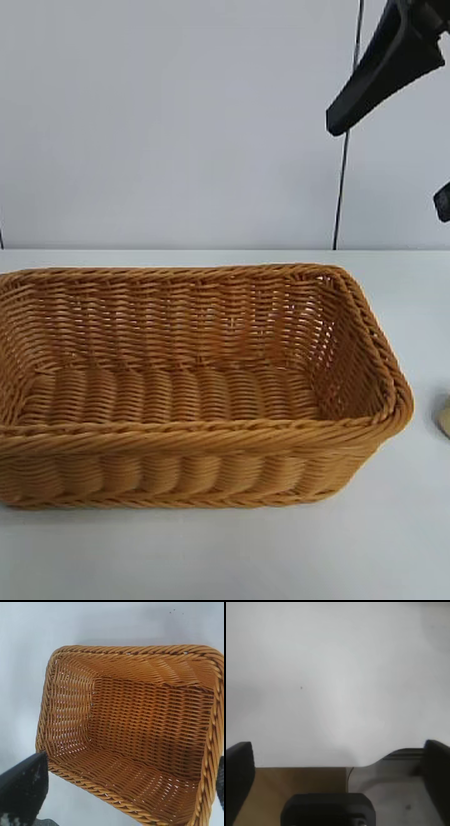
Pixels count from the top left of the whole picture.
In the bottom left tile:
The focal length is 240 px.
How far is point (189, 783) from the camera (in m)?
0.305
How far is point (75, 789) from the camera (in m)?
0.429
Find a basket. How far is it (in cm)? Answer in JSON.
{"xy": [136, 650], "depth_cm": 27.3}
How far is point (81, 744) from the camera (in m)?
0.405
